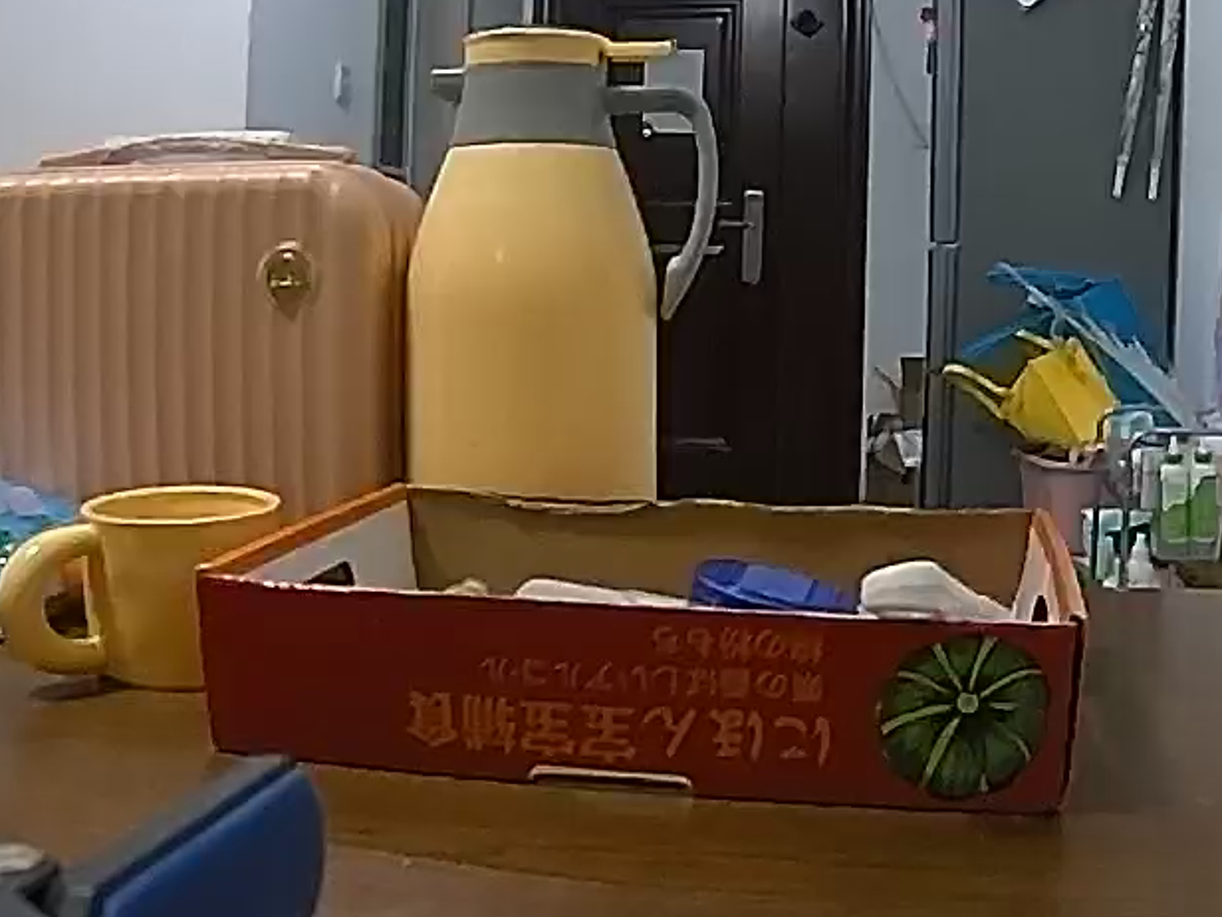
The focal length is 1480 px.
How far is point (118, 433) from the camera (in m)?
0.756
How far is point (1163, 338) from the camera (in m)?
3.267
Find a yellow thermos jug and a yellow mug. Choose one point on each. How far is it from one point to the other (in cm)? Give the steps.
Yellow thermos jug: at (532, 304), depth ≈ 75.2 cm
Yellow mug: at (135, 546), depth ≈ 59.1 cm
Offset across the image ≈ 18.7 cm
Depth offset = 75.2 - 59.1 = 16.1 cm
Distance = √(offset across the image² + depth offset²) = √(18.7² + 16.1²) = 24.7 cm
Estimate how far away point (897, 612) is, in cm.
46.9
